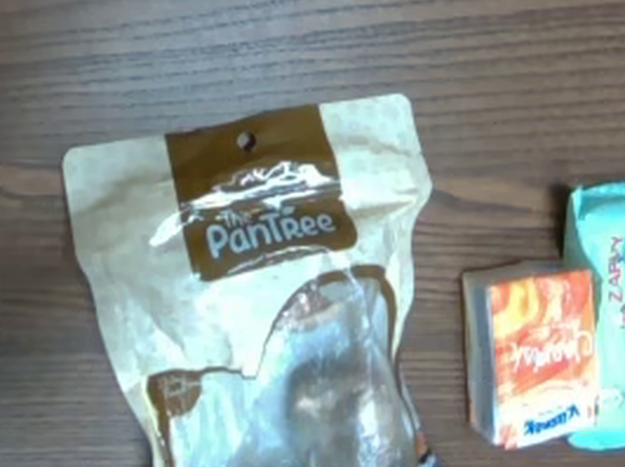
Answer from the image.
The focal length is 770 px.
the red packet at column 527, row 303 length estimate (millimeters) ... 78
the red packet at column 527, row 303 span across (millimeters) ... 55
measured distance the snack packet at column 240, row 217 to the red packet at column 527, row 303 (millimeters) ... 134
